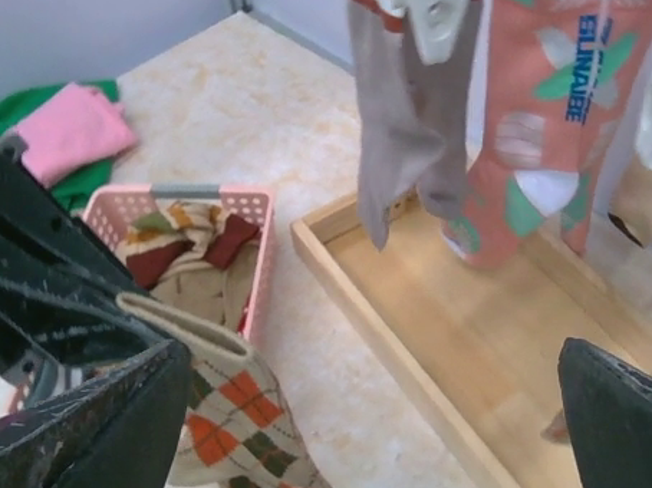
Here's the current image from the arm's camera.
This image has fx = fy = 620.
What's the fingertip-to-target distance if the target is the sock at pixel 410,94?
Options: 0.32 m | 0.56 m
0.32 m
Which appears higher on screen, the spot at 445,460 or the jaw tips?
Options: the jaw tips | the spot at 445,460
the jaw tips
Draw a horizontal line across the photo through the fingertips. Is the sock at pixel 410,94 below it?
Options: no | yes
no
